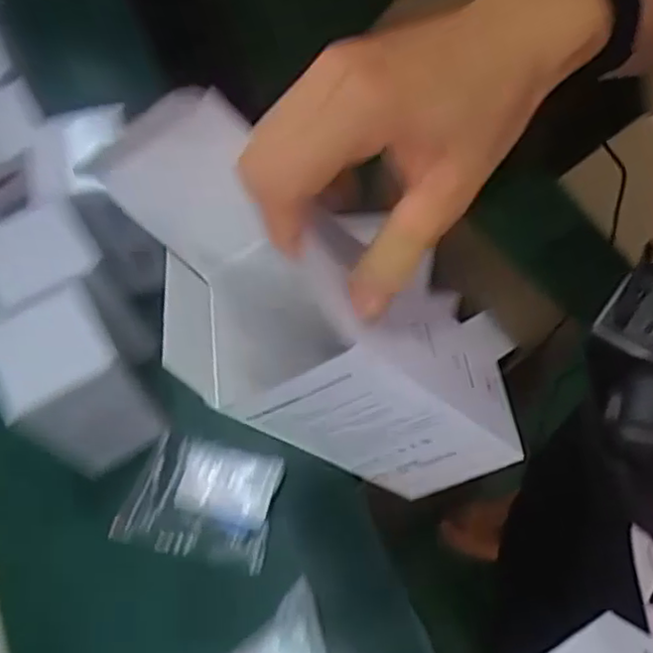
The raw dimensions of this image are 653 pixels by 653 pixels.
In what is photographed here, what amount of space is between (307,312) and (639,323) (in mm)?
212

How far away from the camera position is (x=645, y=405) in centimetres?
35.9

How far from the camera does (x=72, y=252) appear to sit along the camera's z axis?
0.463 m

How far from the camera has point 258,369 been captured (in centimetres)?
32.7

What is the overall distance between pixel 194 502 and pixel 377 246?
373mm

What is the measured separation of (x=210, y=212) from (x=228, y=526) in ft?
1.107

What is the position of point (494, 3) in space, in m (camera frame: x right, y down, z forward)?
(0.065, -0.126, 0.262)

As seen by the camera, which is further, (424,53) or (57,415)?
(57,415)

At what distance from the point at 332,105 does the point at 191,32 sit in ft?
4.134

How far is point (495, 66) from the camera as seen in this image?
251 millimetres

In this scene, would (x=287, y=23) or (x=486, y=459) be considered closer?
(x=486, y=459)

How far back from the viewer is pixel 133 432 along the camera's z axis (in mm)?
512

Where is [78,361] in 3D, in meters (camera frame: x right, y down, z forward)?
(-0.167, 0.024, 0.455)

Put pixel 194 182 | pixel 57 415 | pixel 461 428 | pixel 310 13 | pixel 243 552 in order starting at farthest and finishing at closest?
1. pixel 310 13
2. pixel 243 552
3. pixel 57 415
4. pixel 461 428
5. pixel 194 182

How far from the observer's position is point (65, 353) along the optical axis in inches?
17.77

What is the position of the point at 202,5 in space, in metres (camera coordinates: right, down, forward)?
(-0.241, -0.626, 1.313)

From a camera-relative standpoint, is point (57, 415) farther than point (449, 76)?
Yes

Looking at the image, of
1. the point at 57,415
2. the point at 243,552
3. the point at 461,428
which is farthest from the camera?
the point at 243,552

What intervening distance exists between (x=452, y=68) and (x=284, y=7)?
4.502 ft

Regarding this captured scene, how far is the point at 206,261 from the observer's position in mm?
306

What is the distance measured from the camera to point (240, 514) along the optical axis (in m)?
0.548

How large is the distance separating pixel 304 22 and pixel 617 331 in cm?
127.4

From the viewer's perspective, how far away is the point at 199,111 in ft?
0.798
